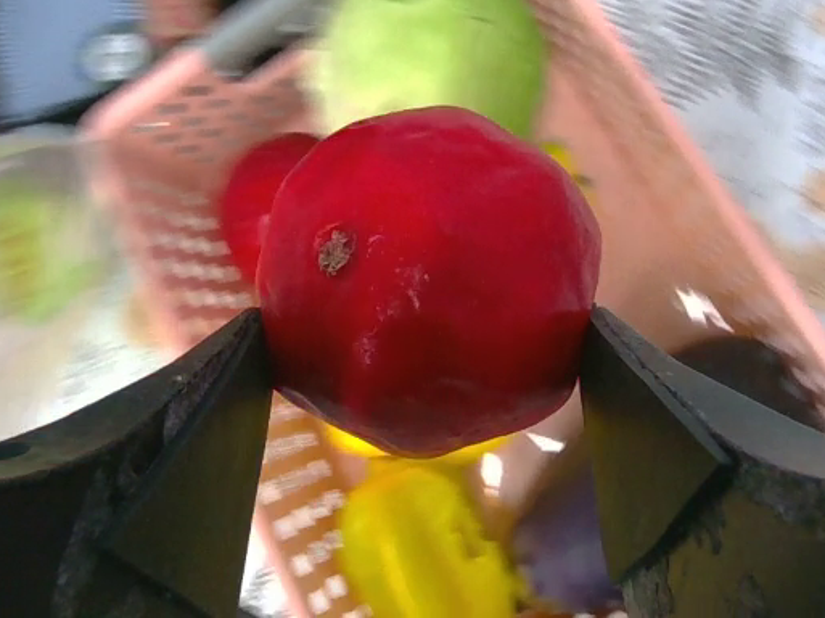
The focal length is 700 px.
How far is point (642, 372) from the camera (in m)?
0.10
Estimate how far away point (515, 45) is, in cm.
26.5
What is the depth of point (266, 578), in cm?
33.9
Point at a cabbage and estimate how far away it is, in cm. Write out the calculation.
Pixel: (430, 42)
Endpoints: (318, 42), (545, 49)
Size in the image = sqrt((545 - 318)**2 + (49 - 42)**2) = 227 px
Physical size ~ 8.9 cm
Distance = focal length * physical size / size in the image = 700 * 8.9 / 227 = 27.4 cm
